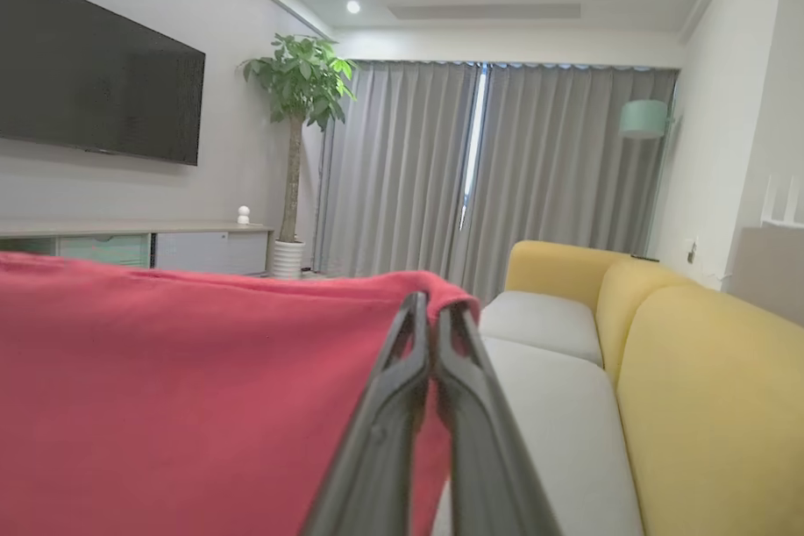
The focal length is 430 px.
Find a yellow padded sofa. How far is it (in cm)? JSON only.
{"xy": [743, 410], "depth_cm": 53.3}
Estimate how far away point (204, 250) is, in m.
2.589
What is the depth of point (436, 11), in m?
3.428
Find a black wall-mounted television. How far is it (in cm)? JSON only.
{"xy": [79, 60], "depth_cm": 198.3}
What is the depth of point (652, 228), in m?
3.227
